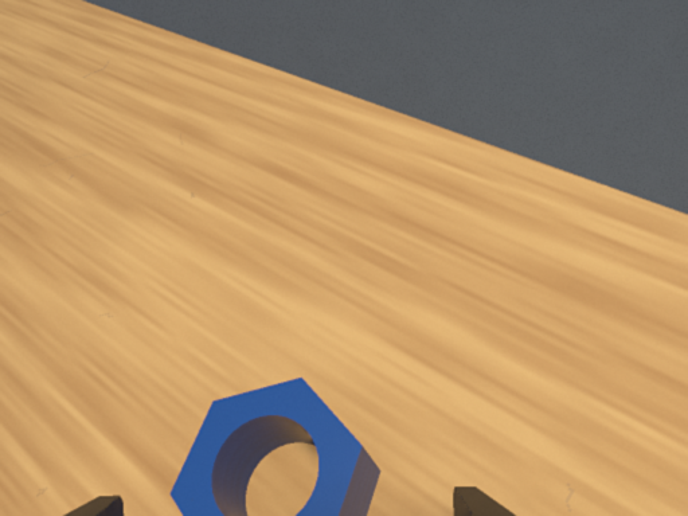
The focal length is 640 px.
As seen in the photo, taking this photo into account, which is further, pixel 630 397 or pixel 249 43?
pixel 249 43

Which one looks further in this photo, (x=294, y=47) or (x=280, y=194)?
(x=294, y=47)

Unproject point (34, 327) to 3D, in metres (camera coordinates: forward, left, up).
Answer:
(0.205, 0.100, -0.022)

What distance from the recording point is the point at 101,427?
0.585ft

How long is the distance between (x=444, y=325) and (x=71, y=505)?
10.9 cm

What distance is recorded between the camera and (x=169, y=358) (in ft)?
0.609

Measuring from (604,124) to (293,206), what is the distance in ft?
4.351

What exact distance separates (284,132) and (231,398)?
109 millimetres

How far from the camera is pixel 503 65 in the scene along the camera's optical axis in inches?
60.79

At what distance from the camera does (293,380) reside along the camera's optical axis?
0.149 metres

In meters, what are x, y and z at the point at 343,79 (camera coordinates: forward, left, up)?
(1.661, 0.002, 0.464)

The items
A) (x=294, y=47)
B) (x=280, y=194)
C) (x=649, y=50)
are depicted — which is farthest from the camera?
(x=294, y=47)

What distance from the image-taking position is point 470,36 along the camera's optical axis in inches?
64.11

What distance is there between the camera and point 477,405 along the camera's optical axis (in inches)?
6.12

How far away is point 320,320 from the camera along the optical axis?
0.590 feet

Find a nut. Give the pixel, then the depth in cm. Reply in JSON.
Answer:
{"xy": [264, 432], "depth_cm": 15.3}

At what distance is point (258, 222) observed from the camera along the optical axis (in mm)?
206

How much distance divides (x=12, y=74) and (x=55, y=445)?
0.192 meters
